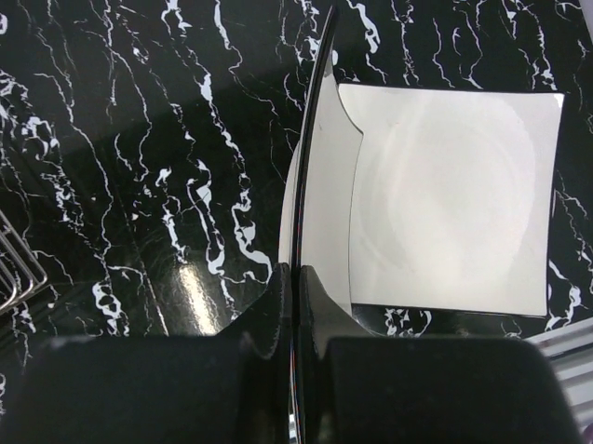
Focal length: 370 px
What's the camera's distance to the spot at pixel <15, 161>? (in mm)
393 millimetres

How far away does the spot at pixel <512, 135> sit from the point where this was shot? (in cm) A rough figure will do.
36 centimetres

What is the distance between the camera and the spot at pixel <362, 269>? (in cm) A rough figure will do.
38 centimetres

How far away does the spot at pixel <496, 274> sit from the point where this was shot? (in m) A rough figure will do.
0.37 metres

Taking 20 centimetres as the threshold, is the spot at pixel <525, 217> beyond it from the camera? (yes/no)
Yes

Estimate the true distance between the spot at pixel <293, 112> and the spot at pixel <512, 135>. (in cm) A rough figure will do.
22 centimetres

